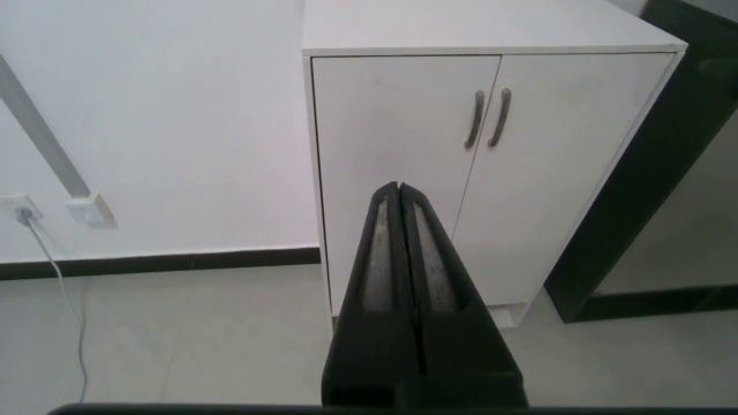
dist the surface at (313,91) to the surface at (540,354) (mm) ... 861
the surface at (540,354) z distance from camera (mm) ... 942
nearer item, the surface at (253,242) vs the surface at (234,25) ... surface at (234,25)
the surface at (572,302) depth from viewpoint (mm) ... 943
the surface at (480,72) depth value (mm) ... 458
